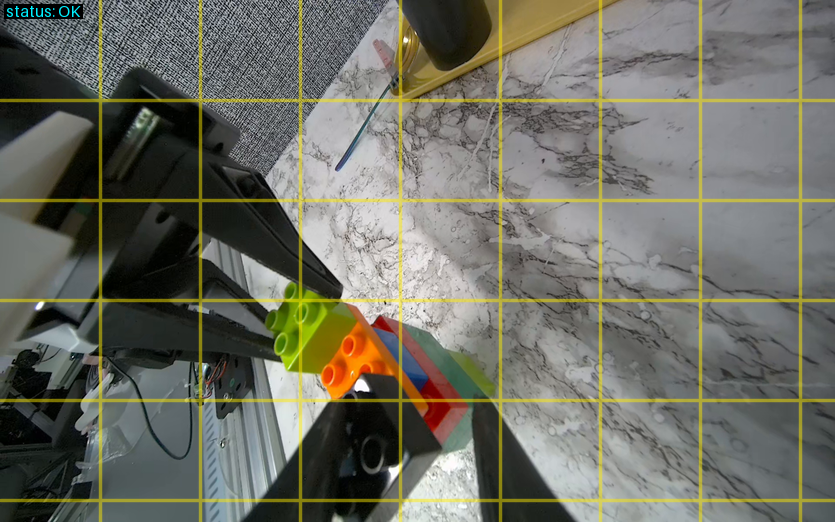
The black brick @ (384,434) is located 13 millimetres from the end effector's fingertips.
